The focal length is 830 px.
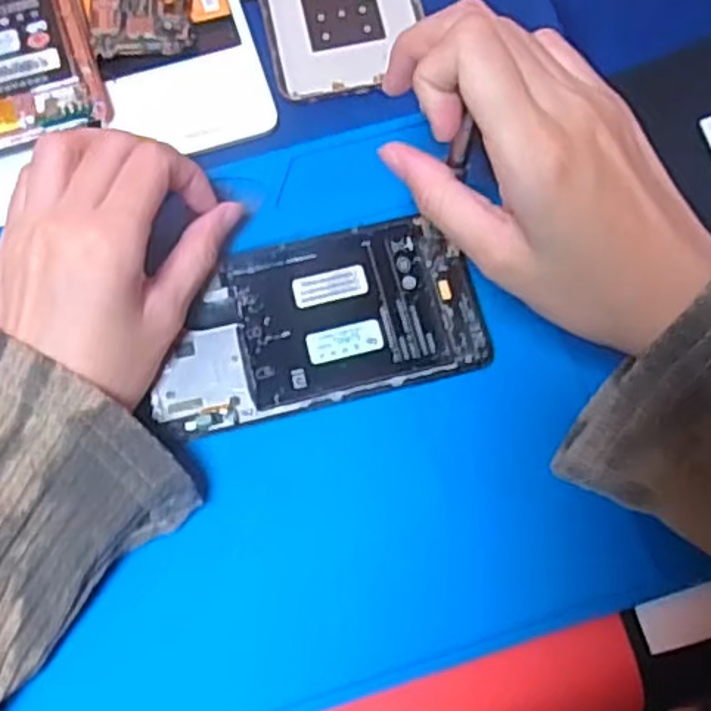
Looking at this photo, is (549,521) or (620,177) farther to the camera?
(549,521)

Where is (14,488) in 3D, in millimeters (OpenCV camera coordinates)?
(-119, 47, 292)

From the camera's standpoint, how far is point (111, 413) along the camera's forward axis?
0.989 feet

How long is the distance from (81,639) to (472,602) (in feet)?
0.49

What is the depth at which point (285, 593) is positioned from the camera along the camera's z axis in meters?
0.32

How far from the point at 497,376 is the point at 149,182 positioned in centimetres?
15.7

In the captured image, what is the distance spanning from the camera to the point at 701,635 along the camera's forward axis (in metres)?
0.31

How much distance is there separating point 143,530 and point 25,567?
0.138ft

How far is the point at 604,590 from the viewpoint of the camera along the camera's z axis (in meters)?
0.32

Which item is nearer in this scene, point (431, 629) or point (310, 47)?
point (431, 629)

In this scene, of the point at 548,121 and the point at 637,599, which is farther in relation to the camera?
the point at 637,599

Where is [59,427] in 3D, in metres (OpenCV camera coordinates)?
(-0.106, 0.026, 0.300)

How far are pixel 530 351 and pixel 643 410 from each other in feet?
0.23

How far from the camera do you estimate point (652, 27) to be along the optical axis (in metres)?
0.40

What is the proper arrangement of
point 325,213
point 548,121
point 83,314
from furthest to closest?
point 325,213 → point 83,314 → point 548,121

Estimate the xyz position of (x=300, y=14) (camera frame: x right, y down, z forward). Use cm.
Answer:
(-2.6, -16.3, 39.9)

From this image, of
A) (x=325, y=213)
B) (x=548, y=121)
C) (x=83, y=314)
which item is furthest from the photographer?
(x=325, y=213)

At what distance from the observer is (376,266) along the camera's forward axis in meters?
0.36

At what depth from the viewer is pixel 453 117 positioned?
261mm

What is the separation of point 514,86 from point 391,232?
0.12 metres

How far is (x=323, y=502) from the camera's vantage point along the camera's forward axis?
1.083 feet

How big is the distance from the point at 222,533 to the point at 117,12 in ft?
0.81

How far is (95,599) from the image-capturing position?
317mm
